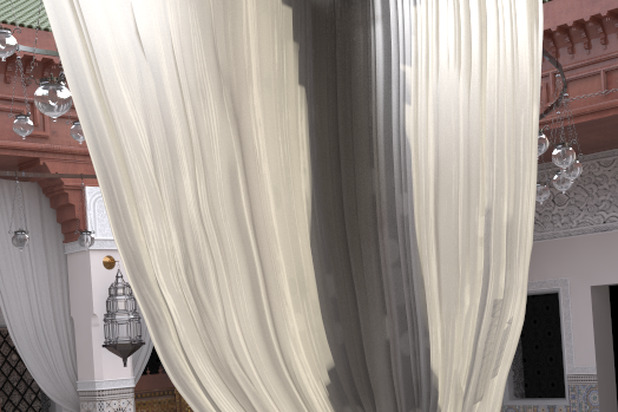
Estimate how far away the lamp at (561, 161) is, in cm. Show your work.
Edges: (561, 134), (560, 194)
Actual size ≈ 23.2 cm
Size in pixels = √((561 - 560)² + (194 - 134)²) = 60 px
Focal length ≈ 1050 px
Distance = focal length × actual size / size in pixels = 1050 × 23.2 / 60 = 406.0 cm
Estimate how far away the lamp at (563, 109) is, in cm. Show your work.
Edges: (553, 56), (566, 171)
Actual size ≈ 38.6 cm
Size in pixels = √((566 - 553)² + (171 - 56)²) = 116 px
Distance = focal length × actual size / size in pixels = 1050 × 38.6 / 116 = 349.4 cm
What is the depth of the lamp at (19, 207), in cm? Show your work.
Edges: (14, 179), (25, 247)
Actual size ≈ 31.8 cm
Size in pixels = √((25 - 14)² + (247 - 179)²) = 69 px
Distance = focal length × actual size / size in pixels = 1050 × 31.8 / 69 = 483.9 cm
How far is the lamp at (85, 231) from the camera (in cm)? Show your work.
Edges: (83, 184), (86, 249)
Actual size ≈ 31.2 cm
Size in pixels = √((86 - 83)² + (249 - 184)²) = 65 px
Distance = focal length × actual size / size in pixels = 1050 × 31.2 / 65 = 504.0 cm
